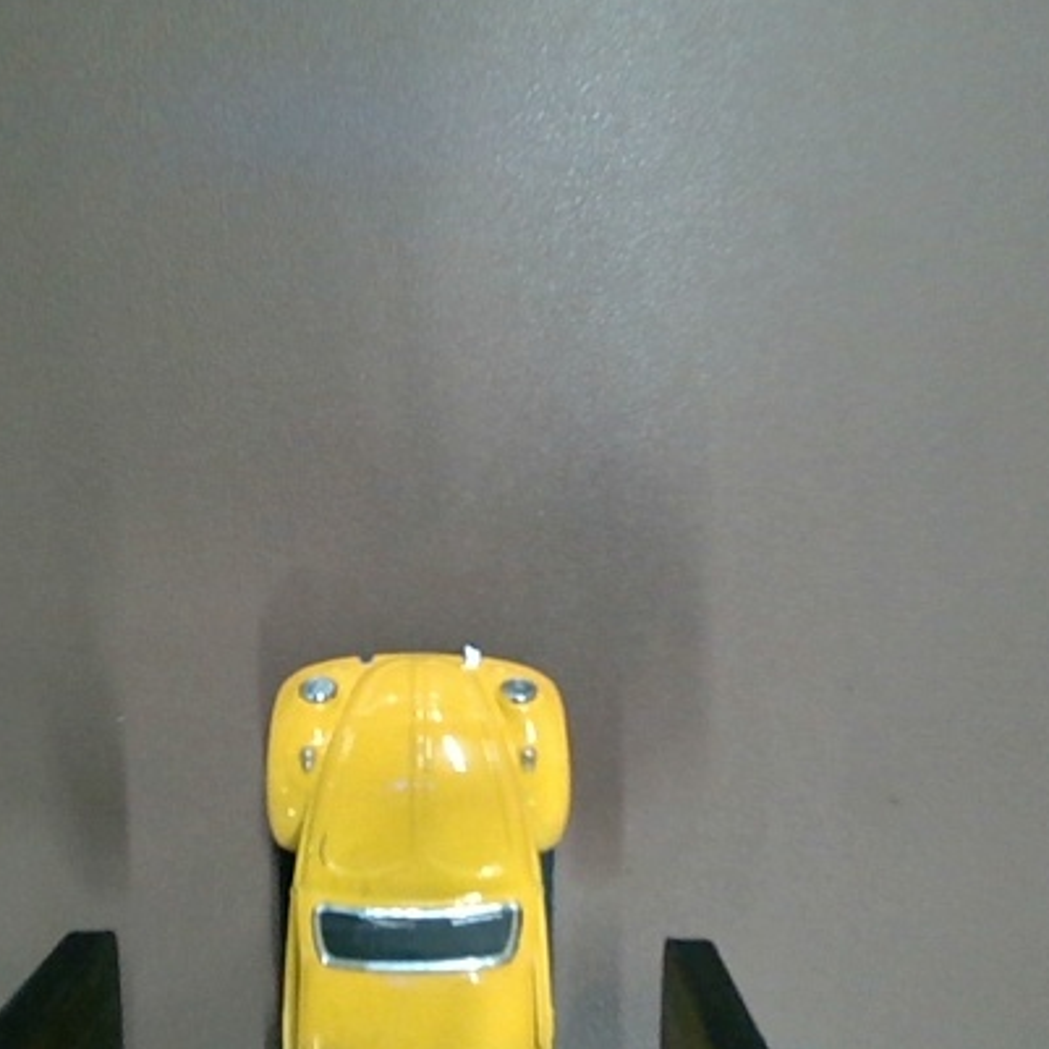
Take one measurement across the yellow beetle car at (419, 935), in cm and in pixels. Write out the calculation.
Real span ~ 3.7 cm
Edge pixels: (286, 935), (550, 935)
Apparent span = 550 - 286 = 264 px
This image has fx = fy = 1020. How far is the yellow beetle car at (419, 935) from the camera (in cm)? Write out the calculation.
Depth = focal length * real span / apparent span = 1020 * 3.7 / 264 = 14.3 cm
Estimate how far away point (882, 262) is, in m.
0.18
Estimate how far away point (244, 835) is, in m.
0.17
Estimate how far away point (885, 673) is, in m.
0.18
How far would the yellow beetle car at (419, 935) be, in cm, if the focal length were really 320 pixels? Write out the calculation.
Depth = focal length * real span / apparent span = 320 * 3.7 / 264 = 4.5 cm
